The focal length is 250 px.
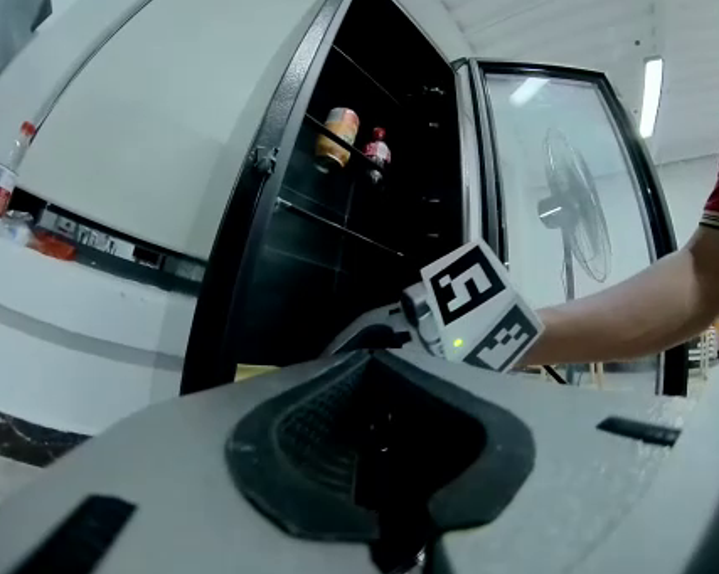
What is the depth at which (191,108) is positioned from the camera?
1.877ft

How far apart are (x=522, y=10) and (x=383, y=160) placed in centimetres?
264.9

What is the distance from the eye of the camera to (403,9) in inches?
13.18

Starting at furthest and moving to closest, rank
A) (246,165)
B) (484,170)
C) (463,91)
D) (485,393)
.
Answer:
(463,91) → (484,170) → (246,165) → (485,393)

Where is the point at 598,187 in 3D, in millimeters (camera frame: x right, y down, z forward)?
(535, -190, 406)

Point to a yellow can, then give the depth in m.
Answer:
(339, 140), 0.339 m

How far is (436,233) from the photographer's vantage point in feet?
1.530

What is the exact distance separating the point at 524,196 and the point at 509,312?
1.414 feet

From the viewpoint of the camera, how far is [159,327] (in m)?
0.438

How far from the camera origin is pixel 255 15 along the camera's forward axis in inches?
24.93

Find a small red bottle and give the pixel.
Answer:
(378, 154)

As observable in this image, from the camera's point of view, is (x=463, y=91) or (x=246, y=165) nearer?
(x=246, y=165)

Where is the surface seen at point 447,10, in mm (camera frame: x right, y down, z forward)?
(806, -2421, 1360)

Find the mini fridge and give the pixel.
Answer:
(349, 202)

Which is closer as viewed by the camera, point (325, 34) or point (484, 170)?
point (325, 34)

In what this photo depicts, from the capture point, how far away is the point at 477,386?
8.1 cm

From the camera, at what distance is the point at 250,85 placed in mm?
688

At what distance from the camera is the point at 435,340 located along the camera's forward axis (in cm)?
20.3

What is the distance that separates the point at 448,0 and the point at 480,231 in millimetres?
2592

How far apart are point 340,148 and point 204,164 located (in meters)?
0.516
